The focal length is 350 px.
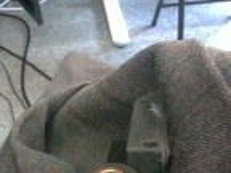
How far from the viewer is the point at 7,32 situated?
1642mm

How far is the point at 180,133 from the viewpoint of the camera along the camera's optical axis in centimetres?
8.2

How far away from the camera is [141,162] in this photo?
8.0 cm

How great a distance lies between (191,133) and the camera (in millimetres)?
80

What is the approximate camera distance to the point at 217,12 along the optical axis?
172.9 centimetres

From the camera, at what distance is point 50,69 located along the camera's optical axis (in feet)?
4.754

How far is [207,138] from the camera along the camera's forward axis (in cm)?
7.8

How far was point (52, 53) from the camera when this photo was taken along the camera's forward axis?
1.524 metres

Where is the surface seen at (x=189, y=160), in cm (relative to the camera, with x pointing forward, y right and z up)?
(7.7, 1.7, -1.7)

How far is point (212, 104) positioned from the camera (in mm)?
80
